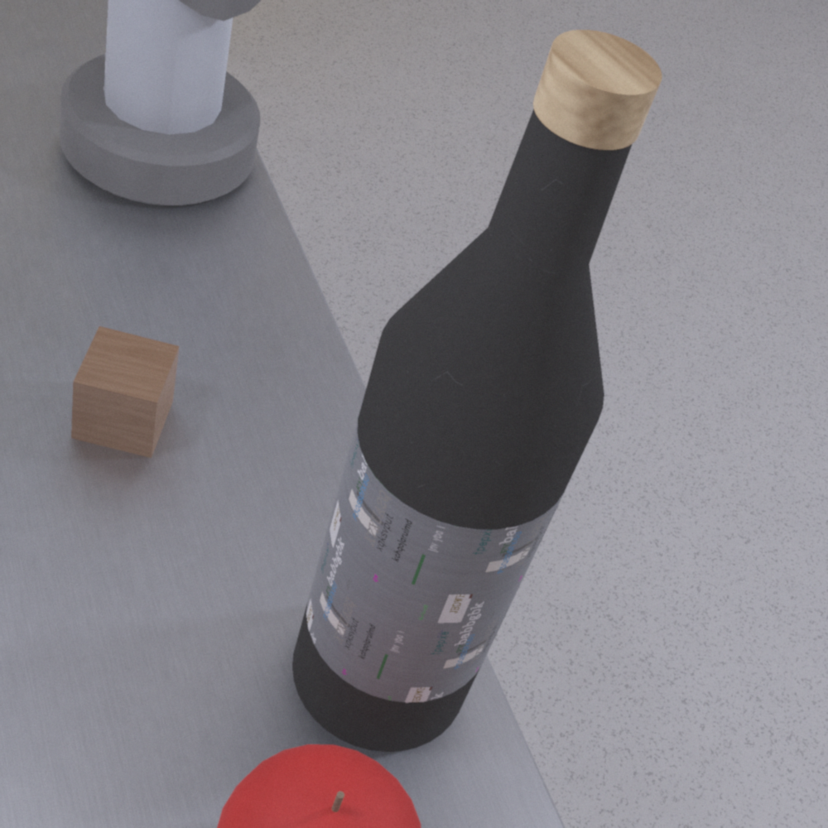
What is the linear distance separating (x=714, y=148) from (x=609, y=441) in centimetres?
78.2

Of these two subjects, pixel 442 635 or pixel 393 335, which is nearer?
pixel 393 335

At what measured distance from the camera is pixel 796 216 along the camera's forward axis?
207.5 centimetres

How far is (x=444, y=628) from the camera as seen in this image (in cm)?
45.1

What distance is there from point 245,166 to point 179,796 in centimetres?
38.6

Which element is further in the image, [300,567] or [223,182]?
[223,182]

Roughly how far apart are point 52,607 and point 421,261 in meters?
1.300

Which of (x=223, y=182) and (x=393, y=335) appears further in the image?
(x=223, y=182)

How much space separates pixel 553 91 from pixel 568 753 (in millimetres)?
1065

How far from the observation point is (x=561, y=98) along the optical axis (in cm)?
32.5

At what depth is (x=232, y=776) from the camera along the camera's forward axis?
0.494 m

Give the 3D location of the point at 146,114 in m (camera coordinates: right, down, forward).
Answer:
(-0.149, -0.166, 0.699)

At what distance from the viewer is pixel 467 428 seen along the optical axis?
381 mm

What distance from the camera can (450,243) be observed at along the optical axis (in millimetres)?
1825

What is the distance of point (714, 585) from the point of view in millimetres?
1490

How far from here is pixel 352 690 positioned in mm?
490

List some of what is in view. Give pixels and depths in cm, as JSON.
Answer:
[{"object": "bottle", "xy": [473, 422], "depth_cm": 38.0}]

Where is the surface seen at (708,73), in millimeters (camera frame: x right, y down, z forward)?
(547, -633, 2342)
